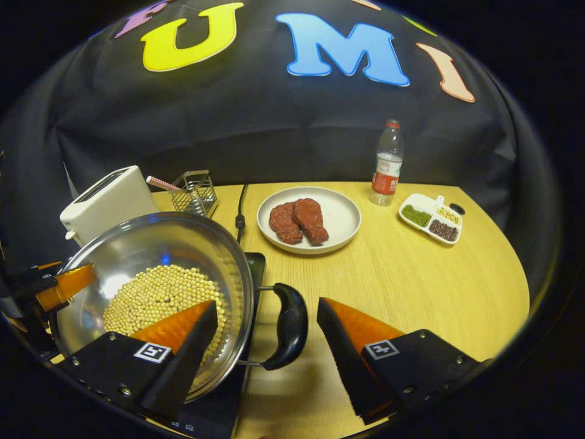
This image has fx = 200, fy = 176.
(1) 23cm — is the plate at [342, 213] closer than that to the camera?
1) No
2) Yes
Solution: 1
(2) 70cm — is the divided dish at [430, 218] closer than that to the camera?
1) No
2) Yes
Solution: 2
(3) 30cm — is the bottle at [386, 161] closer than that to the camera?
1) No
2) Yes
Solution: 1
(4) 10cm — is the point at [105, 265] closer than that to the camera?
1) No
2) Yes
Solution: 1
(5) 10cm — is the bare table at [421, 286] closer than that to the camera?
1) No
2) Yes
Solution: 1
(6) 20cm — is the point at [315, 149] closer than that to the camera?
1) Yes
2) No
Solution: 2
